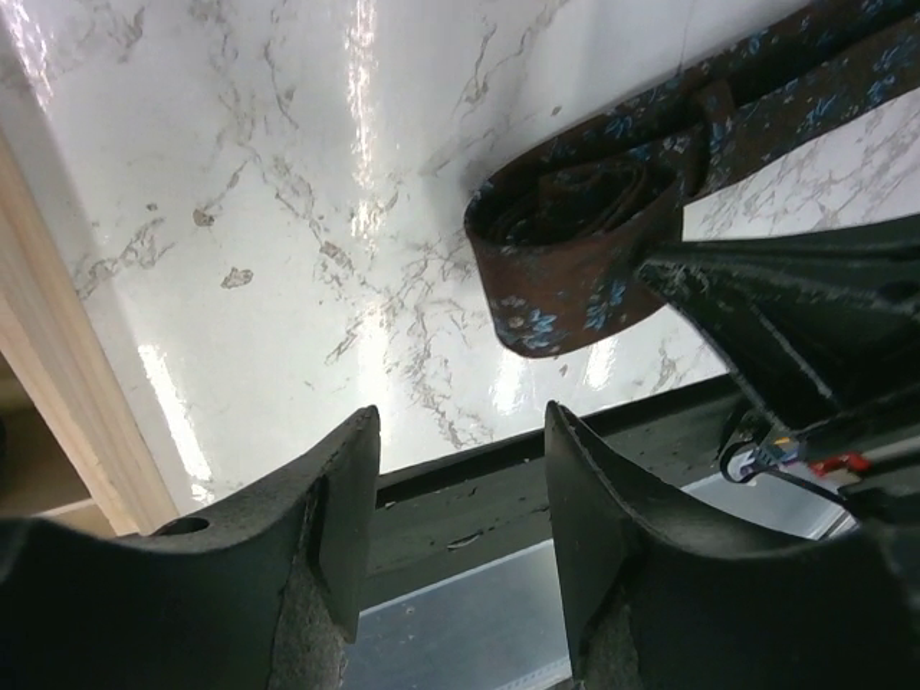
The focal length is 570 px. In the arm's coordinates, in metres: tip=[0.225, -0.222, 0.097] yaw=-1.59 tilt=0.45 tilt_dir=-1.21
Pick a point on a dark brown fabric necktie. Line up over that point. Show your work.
Dark brown fabric necktie: pixel (557, 223)
Spot straight below the gripper: (366, 254)
Offset right in the image ≈ 0.065 m
Offset up in the image ≈ 0.011 m
Image right, in the arm's axes = (cos(yaw), sin(yaw)) = (cos(-1.59), sin(-1.59)) = (-0.019, -1.000)
Image up, in the arm's axes = (-sin(yaw), cos(yaw)) = (1.000, -0.019)
Move = offset right * image right + offset up * image up = 0.065 * (-0.019, -1.000) + 0.011 * (1.000, -0.019) = (0.010, -0.065) m
Goal = tip + move = (0.225, -0.222) + (0.010, -0.065) = (0.235, -0.287) m
Length of the move = sqrt(0.010^2 + (-0.065)^2) = 0.066 m
Lined up before the move (within 0.02 m)? 0.066 >= 0.02, so no
